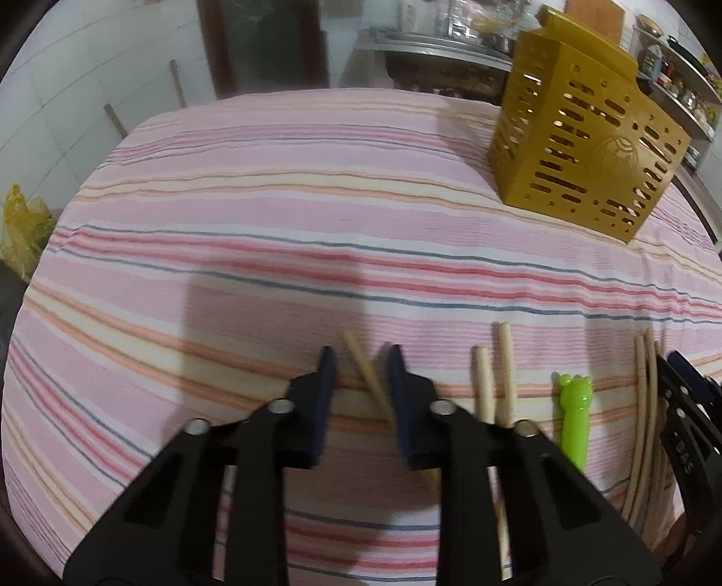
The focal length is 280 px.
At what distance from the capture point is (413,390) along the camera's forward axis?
3.34 inches

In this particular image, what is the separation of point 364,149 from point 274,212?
0.306 ft

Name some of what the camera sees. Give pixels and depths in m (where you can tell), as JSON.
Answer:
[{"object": "green frog-handled utensil", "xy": [573, 419], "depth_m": 0.093}, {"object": "yellow bag", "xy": [20, 230]}, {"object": "yellow slotted utensil holder", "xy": [582, 153], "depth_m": 0.127}]

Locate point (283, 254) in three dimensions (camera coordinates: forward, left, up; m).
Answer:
(0.151, 0.043, 0.019)

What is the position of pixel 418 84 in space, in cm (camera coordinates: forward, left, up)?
(77.1, -20.3, 71.1)

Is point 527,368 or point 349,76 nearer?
point 527,368

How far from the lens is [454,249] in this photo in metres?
0.154

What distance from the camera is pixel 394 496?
0.292 feet

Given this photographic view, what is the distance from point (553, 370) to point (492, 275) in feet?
0.207

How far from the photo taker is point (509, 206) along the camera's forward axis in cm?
17.8

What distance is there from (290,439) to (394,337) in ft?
0.241

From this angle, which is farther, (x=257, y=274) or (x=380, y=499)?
(x=257, y=274)

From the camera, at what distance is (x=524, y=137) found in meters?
0.142

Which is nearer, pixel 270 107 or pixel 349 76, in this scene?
pixel 270 107

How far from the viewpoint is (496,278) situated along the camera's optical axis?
14.3 centimetres

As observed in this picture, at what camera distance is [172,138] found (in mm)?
238

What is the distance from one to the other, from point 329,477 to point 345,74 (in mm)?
1531

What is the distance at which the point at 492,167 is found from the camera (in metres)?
0.200
